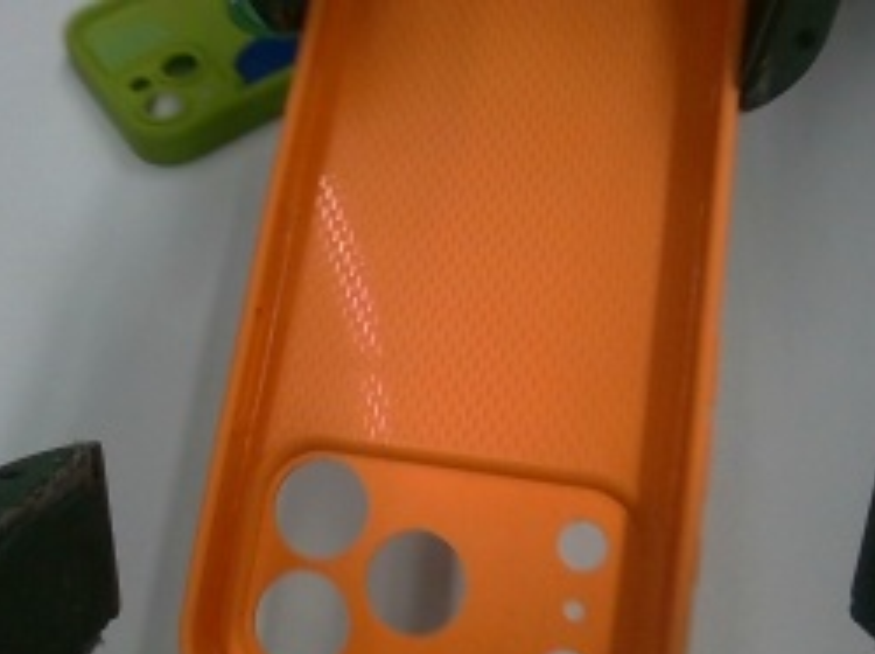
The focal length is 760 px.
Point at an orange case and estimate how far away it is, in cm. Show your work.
Location: (474, 344)
Edges: (238, 349), (707, 407)
Apparent span = sqrt((707 - 238)**2 + (407 - 349)**2) = 473 px
True span ~ 7.8 cm
Depth = focal length * true span / apparent span = 760 * 7.8 / 473 = 12.5 cm
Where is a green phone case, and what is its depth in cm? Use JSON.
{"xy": [187, 78], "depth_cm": 25.3}
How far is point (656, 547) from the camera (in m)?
0.12
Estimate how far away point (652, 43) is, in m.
0.14
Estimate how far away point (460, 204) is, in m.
0.14
